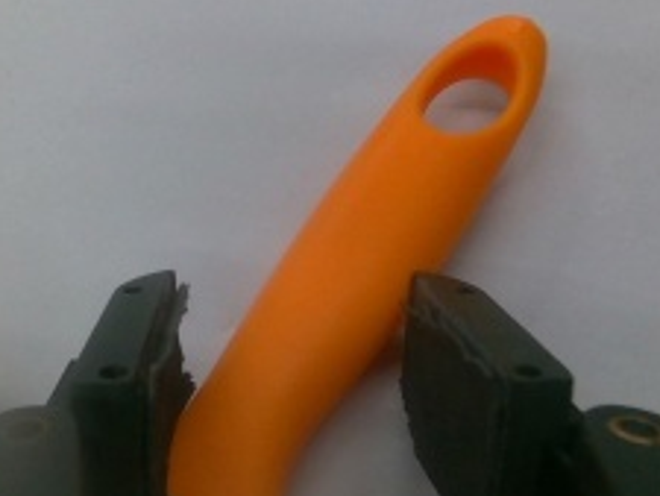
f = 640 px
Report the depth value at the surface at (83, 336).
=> The depth is 0.119 m.
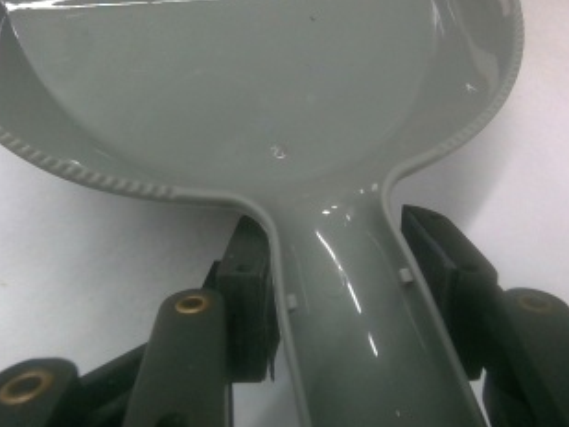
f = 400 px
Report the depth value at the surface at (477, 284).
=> The depth is 0.072 m.
